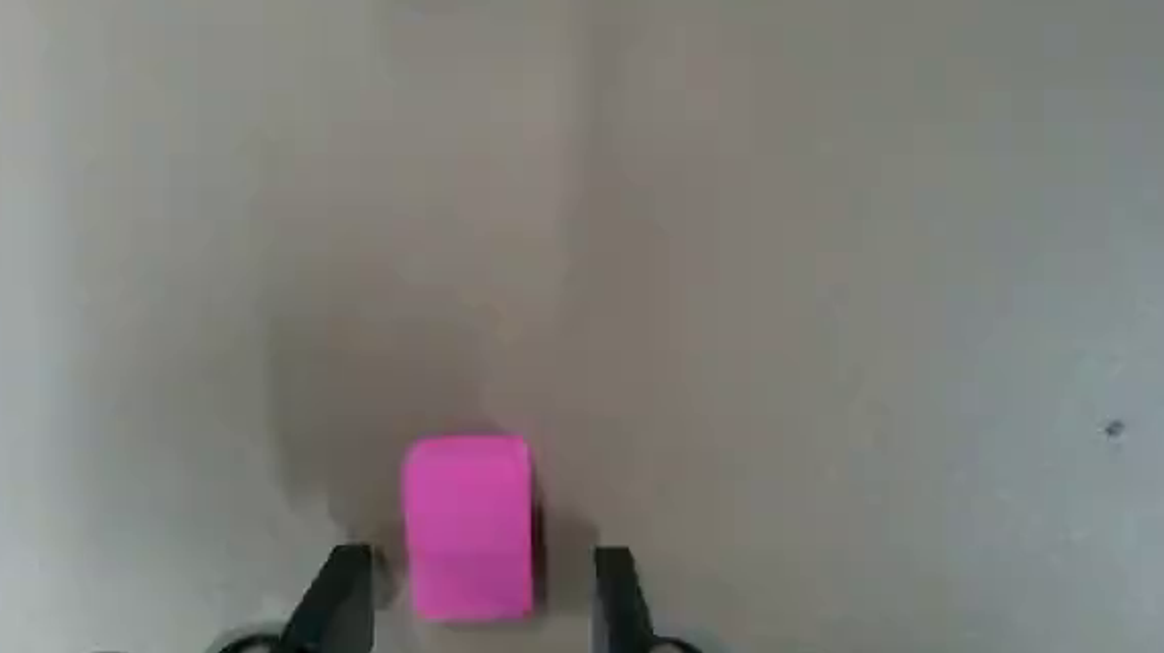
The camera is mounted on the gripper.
Longest side of the small pink block — how long?
Answer: Around 3.5 centimetres.
Would the small pink block go between two walls 1 centimetre apart? (yes/no)
Answer: No.
